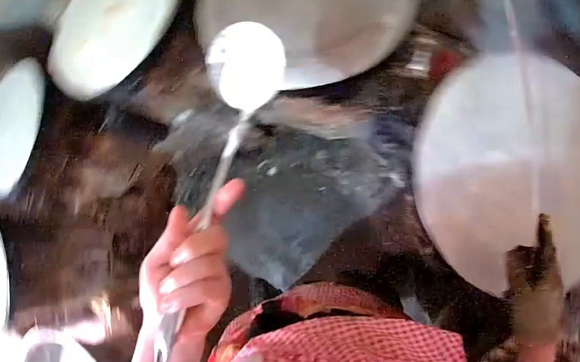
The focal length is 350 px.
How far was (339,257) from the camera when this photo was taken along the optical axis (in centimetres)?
131.2

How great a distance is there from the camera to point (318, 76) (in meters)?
0.551

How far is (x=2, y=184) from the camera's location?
0.773 metres

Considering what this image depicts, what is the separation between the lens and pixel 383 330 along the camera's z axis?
36.2 centimetres

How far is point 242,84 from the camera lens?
0.377 meters

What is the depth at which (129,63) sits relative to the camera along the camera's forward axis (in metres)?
0.637

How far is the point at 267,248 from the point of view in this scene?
1400mm

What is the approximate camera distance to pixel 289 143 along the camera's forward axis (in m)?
1.391

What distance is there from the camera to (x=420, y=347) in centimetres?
33.1
